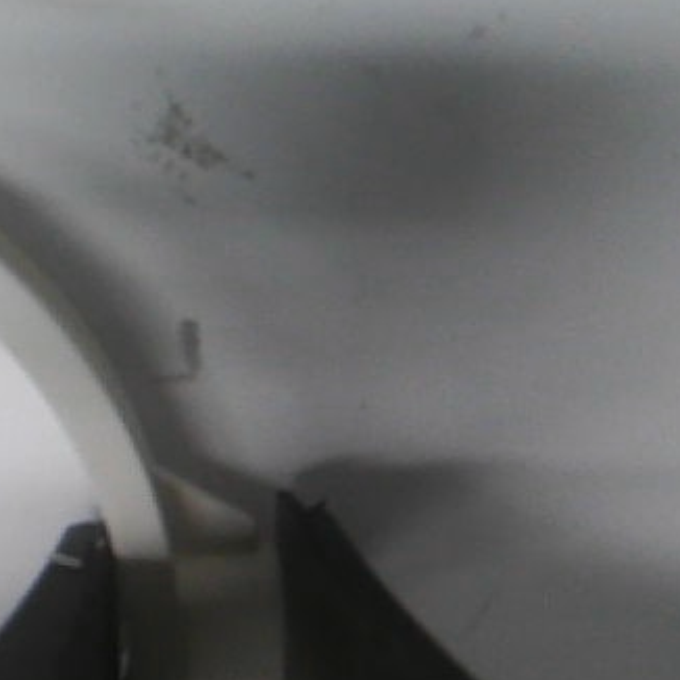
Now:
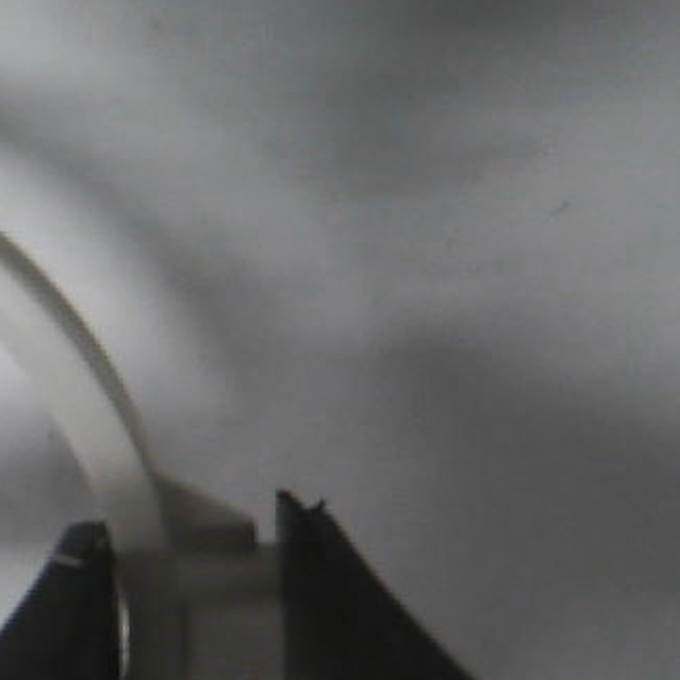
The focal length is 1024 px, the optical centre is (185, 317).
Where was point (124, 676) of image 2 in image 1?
on the gripper
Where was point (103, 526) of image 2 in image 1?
on the gripper
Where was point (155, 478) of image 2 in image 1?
moved
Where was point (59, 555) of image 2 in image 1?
on the gripper
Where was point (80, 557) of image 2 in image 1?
on the gripper
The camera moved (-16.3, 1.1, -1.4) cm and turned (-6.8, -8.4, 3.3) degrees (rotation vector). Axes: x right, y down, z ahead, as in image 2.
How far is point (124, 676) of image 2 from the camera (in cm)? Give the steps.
Match in image 1: it moves with the camera, so can't triangulate
Estimated depth ≈ 10.3 cm
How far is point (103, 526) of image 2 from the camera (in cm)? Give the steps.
Match in image 1: it moves with the camera, so can't triangulate
Estimated depth ≈ 11.2 cm
